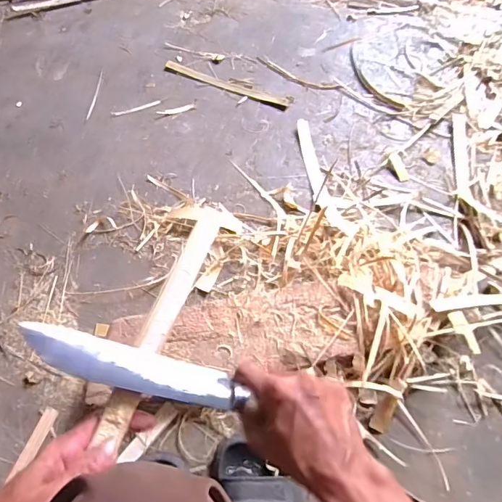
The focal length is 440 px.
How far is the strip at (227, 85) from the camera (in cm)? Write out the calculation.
Edge pixels: (165, 65), (289, 105)
Actual span ≈ 30.3 cm
Span in the image = sqrt((289 - 165)^2 + (105 - 65)^2) = 130 px
Depth = focal length * actual span / span in the image = 440 * 30.3 / 130 = 102.6 cm
